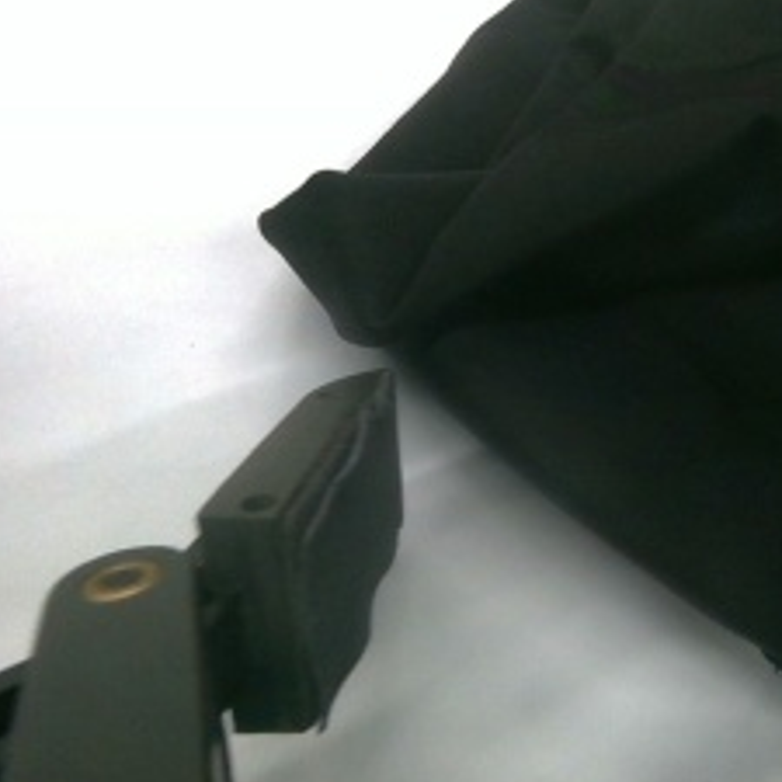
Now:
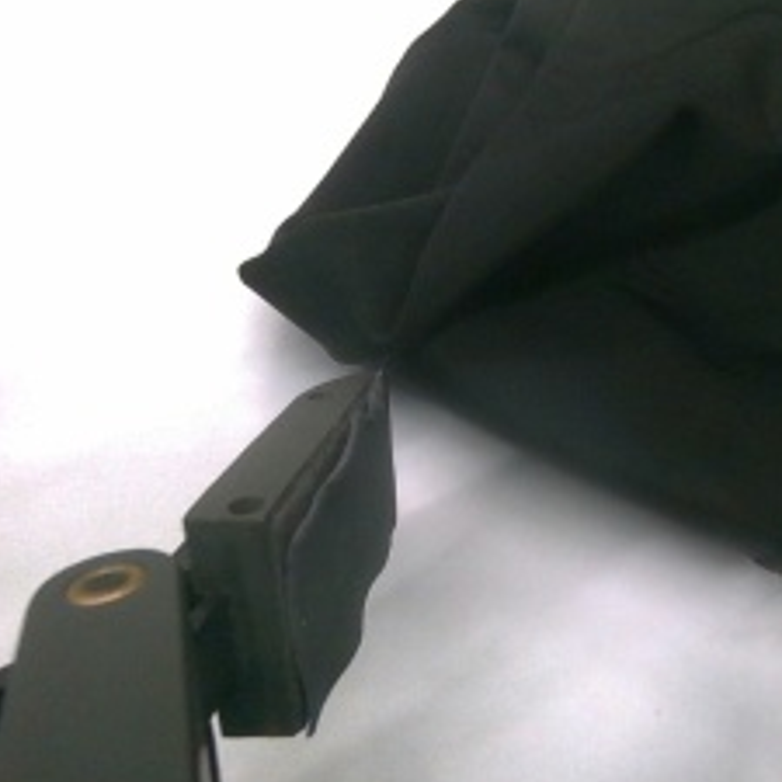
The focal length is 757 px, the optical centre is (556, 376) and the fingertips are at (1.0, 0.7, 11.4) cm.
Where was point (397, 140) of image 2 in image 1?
[452, 116]
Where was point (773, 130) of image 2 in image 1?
out of view
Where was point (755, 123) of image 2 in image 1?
out of view
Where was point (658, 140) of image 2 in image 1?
[723, 145]
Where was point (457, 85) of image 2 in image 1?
[519, 73]
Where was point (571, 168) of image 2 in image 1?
[627, 169]
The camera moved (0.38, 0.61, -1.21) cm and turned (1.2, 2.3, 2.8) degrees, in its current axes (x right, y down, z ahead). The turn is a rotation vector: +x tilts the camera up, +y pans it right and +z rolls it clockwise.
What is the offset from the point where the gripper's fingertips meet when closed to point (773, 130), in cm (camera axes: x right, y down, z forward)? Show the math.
Same point in image 1: out of view, so can't triangulate
Estimated depth ≈ 15.8 cm
Right of the camera = (x − centre x) × depth / focal length = (773 − 556) × 15.8 / 757 = 4.5 cm
Down from the camera = (y − centre y) × depth / focal length = (130 − 376) × 15.8 / 757 = -5.1 cm
From the fingertips = (right, down, depth) − fingertips = (4.5, -5.1, 15.8) − (1.0, 0.7, 11.4) = (3.5, -5.8, 4.4) cm
Between the fingers? no
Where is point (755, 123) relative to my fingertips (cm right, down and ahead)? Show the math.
Same point in image 1: out of view, so can't triangulate
Estimated depth ≈ 15.7 cm
Right of the camera = (x − centre x) × depth / focal length = (755 − 556) × 15.7 / 757 = 4.1 cm
Down from the camera = (y − centre y) × depth / focal length = (123 − 376) × 15.7 / 757 = -5.2 cm
From the fingertips = (right, down, depth) − fingertips = (4.1, -5.2, 15.7) − (1.0, 0.7, 11.4) = (3.1, -5.9, 4.3) cm
Between the fingers? no
